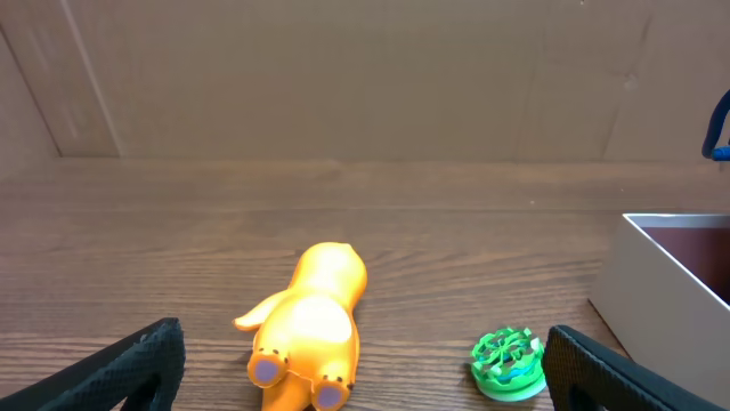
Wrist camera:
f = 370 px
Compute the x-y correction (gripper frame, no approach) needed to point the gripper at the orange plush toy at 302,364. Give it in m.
0.036 meters to the left, 0.100 meters down
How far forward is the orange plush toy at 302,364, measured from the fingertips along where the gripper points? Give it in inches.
3.1 inches
